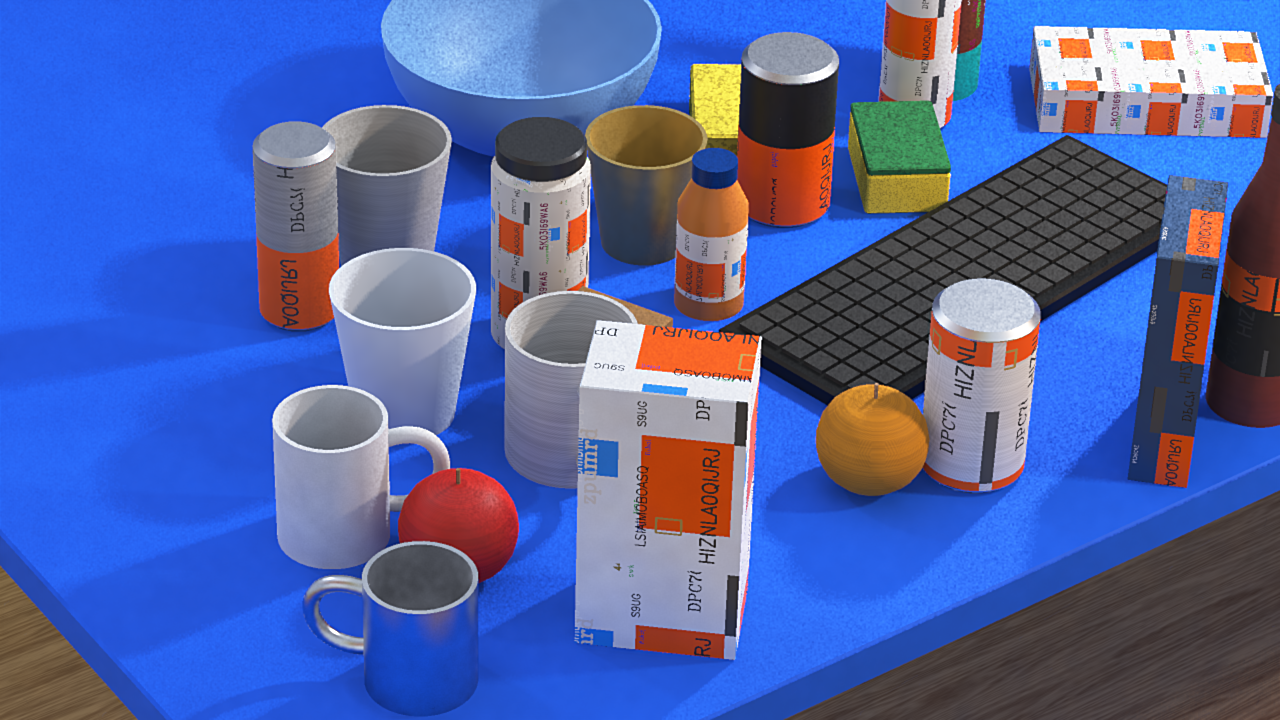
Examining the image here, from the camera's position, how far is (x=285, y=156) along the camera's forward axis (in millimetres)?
2267

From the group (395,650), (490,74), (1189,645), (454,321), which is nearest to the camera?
(395,650)

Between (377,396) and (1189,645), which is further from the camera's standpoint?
(1189,645)

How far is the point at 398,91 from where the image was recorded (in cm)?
259.6

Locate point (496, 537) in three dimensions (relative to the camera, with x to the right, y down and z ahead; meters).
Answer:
(-0.084, 0.104, 2.096)

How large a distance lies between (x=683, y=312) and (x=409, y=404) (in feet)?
0.767

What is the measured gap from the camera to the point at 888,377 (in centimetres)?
228.8

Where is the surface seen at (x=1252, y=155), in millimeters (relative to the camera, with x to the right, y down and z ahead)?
(438, -146, 2553)

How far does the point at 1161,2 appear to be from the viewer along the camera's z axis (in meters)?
2.732

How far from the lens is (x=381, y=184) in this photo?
2328 millimetres

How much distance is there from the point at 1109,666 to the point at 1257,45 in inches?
31.87

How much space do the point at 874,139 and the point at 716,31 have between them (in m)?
0.239

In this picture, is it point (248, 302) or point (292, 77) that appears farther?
point (292, 77)

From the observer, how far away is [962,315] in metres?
2.161

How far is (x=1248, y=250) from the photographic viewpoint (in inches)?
87.19

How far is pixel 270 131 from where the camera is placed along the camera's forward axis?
2291 millimetres

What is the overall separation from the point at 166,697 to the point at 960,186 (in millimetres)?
752
